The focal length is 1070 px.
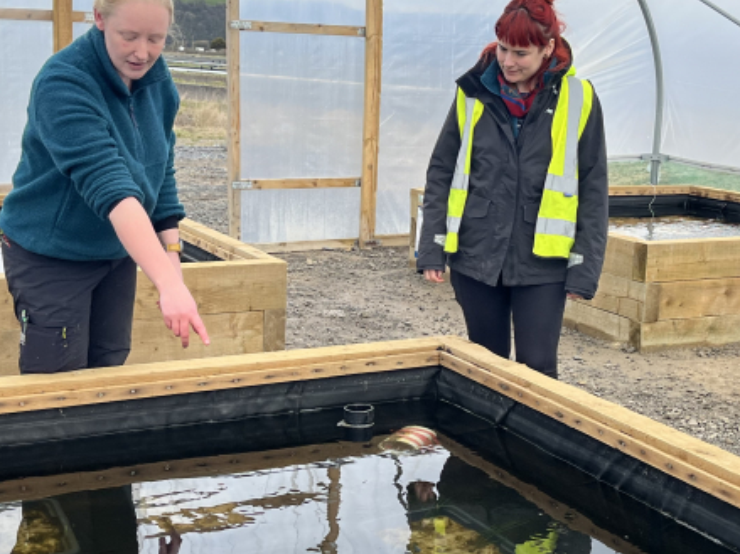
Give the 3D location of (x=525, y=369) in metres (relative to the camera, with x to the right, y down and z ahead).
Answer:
(0.35, 0.21, 2.38)

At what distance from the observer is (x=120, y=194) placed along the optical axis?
6.44ft

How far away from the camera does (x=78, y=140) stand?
6.56ft

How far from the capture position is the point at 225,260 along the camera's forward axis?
4.10m

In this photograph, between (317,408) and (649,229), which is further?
(649,229)

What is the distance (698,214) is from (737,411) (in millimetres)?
3099

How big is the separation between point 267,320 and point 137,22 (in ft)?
6.44

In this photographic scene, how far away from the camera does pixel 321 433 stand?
2.27m

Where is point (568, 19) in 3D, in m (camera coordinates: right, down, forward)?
(1.60, -2.07, 8.47)

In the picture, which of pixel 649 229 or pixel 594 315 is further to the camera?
pixel 649 229

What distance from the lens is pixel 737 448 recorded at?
365 cm

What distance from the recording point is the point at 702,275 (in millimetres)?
4928

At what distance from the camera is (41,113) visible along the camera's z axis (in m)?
2.04

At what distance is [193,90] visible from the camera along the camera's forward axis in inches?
706

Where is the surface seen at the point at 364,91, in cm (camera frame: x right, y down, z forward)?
(-3, -133, 767)

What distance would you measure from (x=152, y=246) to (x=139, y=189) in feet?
0.54

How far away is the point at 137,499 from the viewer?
1.93 meters

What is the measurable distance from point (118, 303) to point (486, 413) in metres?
0.85

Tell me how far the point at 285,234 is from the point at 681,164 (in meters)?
3.53

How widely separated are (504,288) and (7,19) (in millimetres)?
4994

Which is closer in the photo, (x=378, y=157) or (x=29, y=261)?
(x=29, y=261)

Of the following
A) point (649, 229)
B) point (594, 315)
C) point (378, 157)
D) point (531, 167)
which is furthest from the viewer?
point (378, 157)

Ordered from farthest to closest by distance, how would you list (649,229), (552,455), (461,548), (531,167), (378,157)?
1. (378,157)
2. (649,229)
3. (531,167)
4. (552,455)
5. (461,548)
